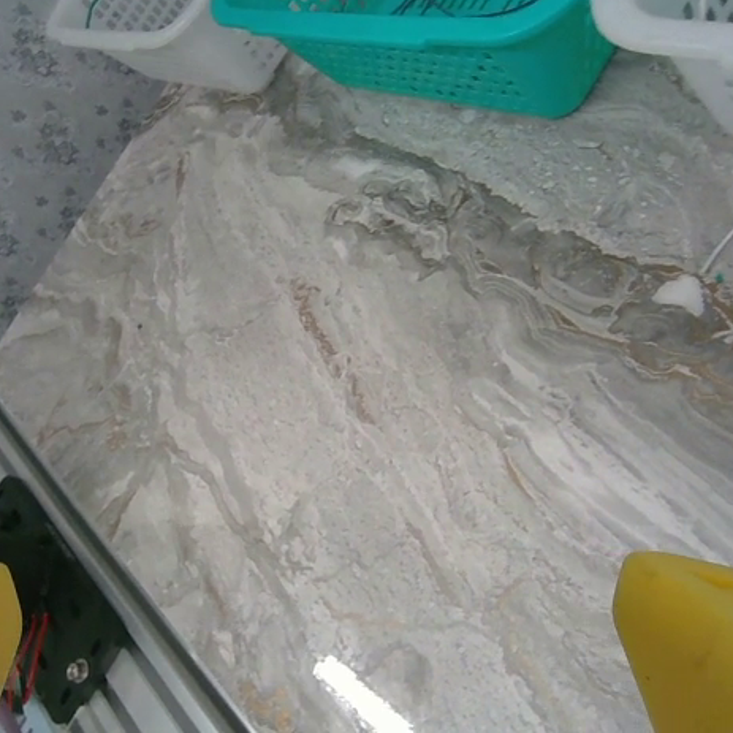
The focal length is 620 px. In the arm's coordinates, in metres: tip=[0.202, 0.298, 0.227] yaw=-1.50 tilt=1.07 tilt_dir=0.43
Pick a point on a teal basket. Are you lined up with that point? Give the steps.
Teal basket: pixel (513, 43)
Spot straight below the gripper: (597, 654)
Error right in the image ≈ 0.038 m (measured parallel to the ground, though from here the point appears left of the landing spot)
Error up in the image ≈ 0.242 m
Image right, in the arm's axes = (cos(yaw), sin(yaw)) = (cos(-1.50), sin(-1.50)) = (0.071, -0.997)
Image up, in the arm's axes = (-sin(yaw), cos(yaw)) = (0.997, 0.071)
Move = error right × image right + error up × image up = 0.038 × (0.071, -0.997) + 0.242 × (0.997, 0.071) = (0.244, -0.021) m
Target = tip + move = (0.202, 0.298) + (0.244, -0.021) = (0.446, 0.277) m
Distance to move = √(0.244² + (-0.021)²) = 0.245 m
Lined up (within 0.02 m)? 0.245 ≥ 0.02, so no
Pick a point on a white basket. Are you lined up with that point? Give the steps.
White basket: pixel (154, 37)
Spot straight below the gripper: (597, 654)
Error right in the image ≈ -0.181 m
Error up in the image ≈ 0.394 m
Image right, in the arm's axes = (cos(yaw), sin(yaw)) = (cos(-1.50), sin(-1.50)) = (0.071, -0.997)
Image up, in the arm's axes = (-sin(yaw), cos(yaw)) = (0.997, 0.071)
Move = error right × image right + error up × image up = -0.181 × (0.071, -0.997) + 0.394 × (0.997, 0.071) = (0.380, 0.208) m
Target = tip + move = (0.202, 0.298) + (0.380, 0.208) = (0.582, 0.506) m
Distance to move = √(0.380² + 0.208²) = 0.433 m
Lined up (within 0.02 m)? 0.433 ≥ 0.02, so no
